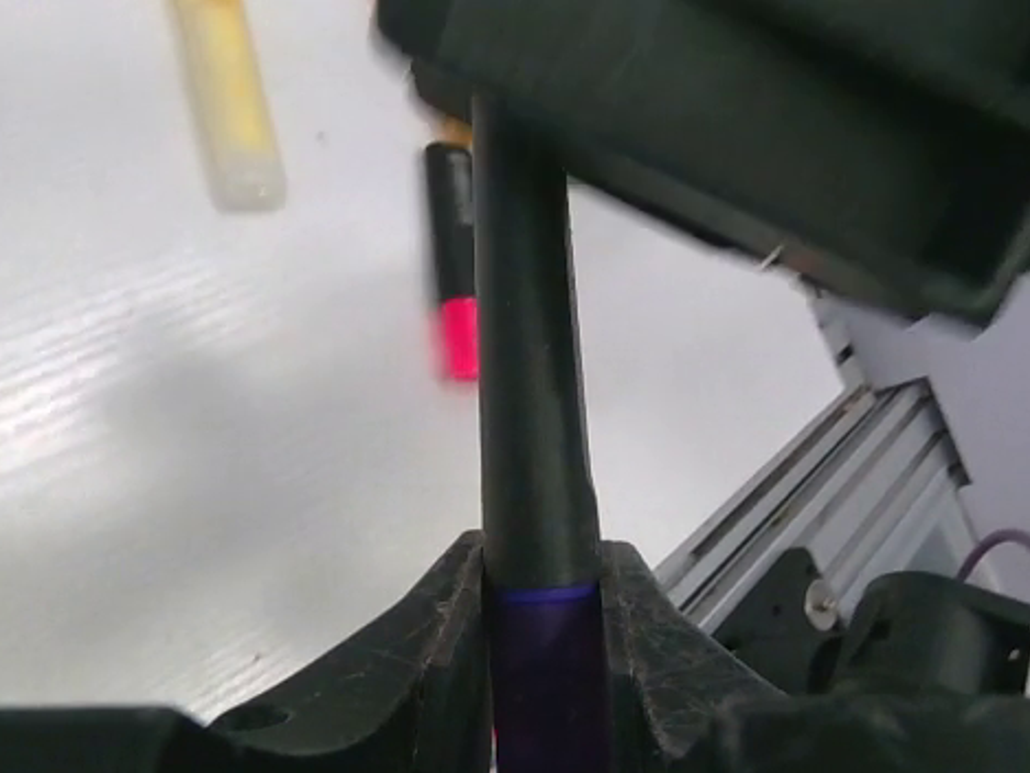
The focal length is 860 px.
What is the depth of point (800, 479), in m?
0.529
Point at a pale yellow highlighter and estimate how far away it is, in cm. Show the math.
Pixel: (222, 73)
Edge pixels: (188, 71), (254, 56)
Apparent size = √((254 − 188)² + (71 − 56)²) = 68 px
Actual size ≈ 2.4 cm
Distance from the camera = focal length × actual size ÷ apparent size = 860 × 2.4 ÷ 68 = 30.4 cm
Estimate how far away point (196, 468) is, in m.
0.288
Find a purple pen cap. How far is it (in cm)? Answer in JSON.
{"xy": [545, 633], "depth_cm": 11.6}
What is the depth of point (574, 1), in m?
0.097
